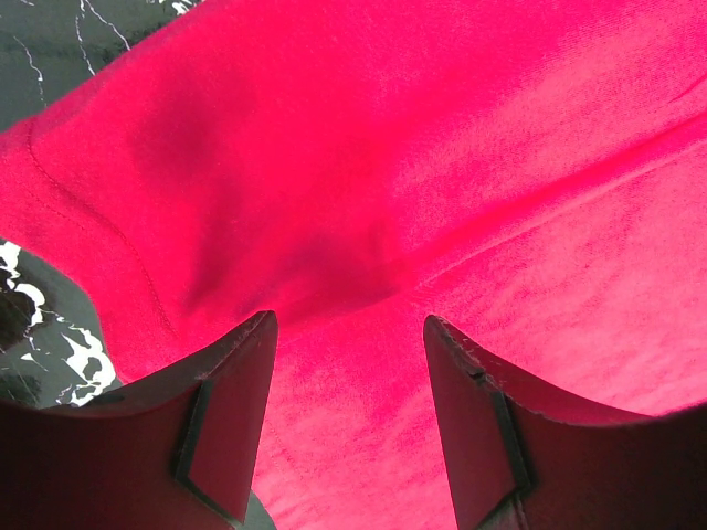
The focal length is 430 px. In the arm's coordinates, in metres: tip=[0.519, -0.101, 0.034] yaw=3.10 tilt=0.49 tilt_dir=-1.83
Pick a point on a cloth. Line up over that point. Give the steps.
Cloth: pixel (359, 168)
Where the gripper would land: (345, 305)
Error right in the image ≈ 0.004 m
Error up in the image ≈ 0.051 m
Image right, in the arm's axes = (cos(yaw), sin(yaw)) = (cos(3.10), sin(3.10)) = (-0.999, 0.042)
Image up, in the arm's axes = (-sin(yaw), cos(yaw)) = (-0.042, -0.999)
Move = error right × image right + error up × image up = 0.004 × (-0.999, 0.042) + 0.051 × (-0.042, -0.999) = (-0.006, -0.051) m
New position = tip + move = (0.519, -0.101) + (-0.006, -0.051) = (0.513, -0.152) m
Distance to move = √((-0.006)² + (-0.051)²) = 0.051 m
Lined up before the move (within 0.02 m)? 0.051 ≥ 0.02, so no
